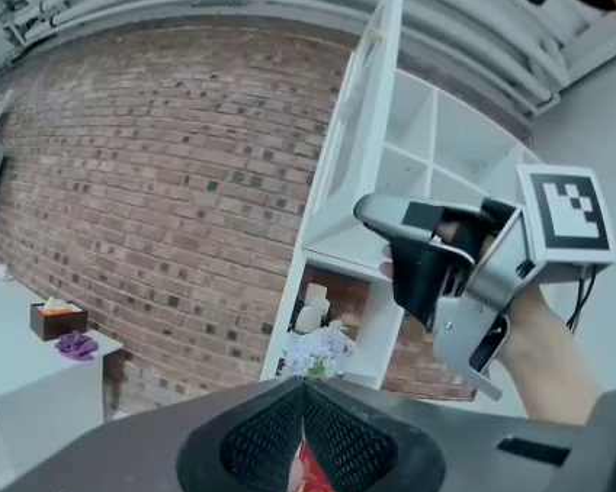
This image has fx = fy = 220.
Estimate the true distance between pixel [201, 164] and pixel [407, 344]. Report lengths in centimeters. ~109 centimeters
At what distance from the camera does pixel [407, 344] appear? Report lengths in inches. ~31 inches
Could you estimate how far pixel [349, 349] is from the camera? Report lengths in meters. ~0.40 meters
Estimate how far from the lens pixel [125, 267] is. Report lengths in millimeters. ~712 millimeters
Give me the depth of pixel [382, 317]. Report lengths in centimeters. ~57 centimeters
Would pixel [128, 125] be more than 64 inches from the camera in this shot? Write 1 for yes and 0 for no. 0
